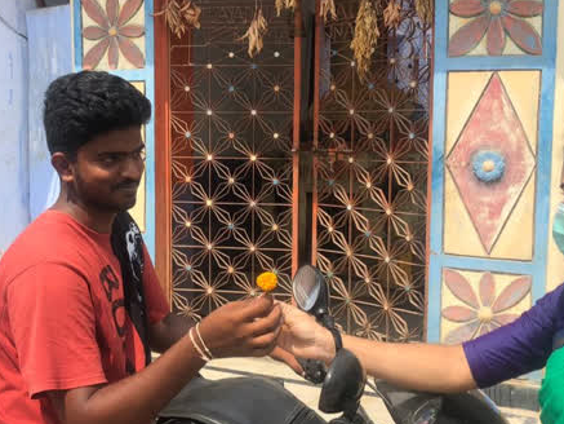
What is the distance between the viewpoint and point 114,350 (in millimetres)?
1661

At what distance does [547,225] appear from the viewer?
15.2ft

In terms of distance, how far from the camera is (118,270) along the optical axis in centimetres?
179

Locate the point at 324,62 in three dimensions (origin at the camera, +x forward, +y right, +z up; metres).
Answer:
(5.49, 0.29, 1.03)

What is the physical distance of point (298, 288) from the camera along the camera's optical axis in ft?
5.69

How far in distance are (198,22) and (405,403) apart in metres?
4.19

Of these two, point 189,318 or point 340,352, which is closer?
point 340,352

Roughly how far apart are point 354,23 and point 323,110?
25.1 inches

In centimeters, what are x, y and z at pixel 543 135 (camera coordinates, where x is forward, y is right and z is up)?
(461, 149, 44)

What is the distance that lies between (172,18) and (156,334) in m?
3.66

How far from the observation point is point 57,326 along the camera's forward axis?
149 cm

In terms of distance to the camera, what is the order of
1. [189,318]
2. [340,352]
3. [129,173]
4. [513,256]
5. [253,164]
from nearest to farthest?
[340,352] < [129,173] < [189,318] < [513,256] < [253,164]

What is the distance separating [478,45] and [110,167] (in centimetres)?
349

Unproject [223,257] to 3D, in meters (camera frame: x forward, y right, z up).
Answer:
(5.75, -0.43, -0.34)

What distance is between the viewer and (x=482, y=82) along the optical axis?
4733 millimetres

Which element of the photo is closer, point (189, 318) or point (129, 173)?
point (129, 173)

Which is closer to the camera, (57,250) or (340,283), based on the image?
(57,250)

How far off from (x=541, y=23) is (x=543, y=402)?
3.39 metres

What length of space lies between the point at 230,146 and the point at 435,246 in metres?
1.67

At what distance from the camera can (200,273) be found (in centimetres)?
583

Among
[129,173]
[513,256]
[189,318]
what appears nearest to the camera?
[129,173]

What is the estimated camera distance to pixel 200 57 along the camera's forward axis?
19.9 feet

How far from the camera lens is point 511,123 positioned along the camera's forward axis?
469 cm
